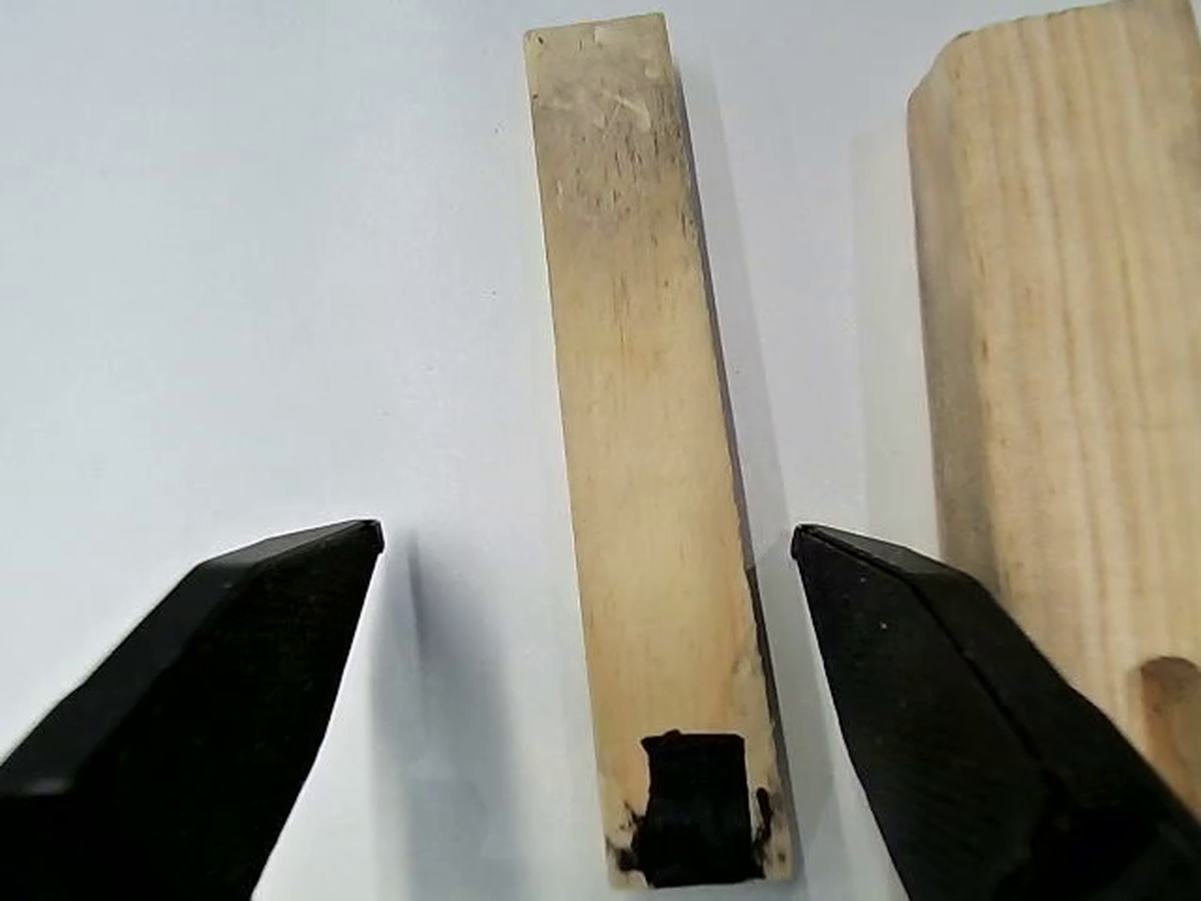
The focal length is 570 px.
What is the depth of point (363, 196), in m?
0.127
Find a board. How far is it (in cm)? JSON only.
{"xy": [695, 806], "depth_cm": 8.5}
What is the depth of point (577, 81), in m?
0.111
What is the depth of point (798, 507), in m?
0.109
